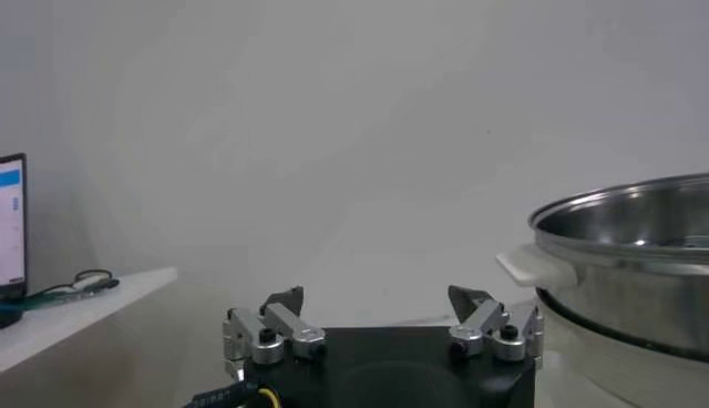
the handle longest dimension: 6.5 centimeters
